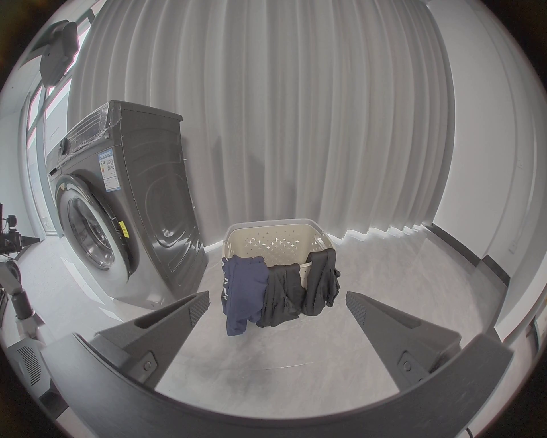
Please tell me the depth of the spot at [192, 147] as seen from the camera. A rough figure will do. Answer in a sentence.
Looking through the camera, the spot at [192, 147] is about 73 centimetres away.
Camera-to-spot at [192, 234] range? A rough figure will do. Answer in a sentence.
In camera coordinates, the spot at [192, 234] has a depth of 70 centimetres.
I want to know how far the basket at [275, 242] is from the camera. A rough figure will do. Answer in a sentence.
The z-distance from the camera to the basket at [275, 242] is 70 centimetres.
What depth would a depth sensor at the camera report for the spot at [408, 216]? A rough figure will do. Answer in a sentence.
Seen from the camera, the spot at [408, 216] lies at a depth of 107 centimetres.
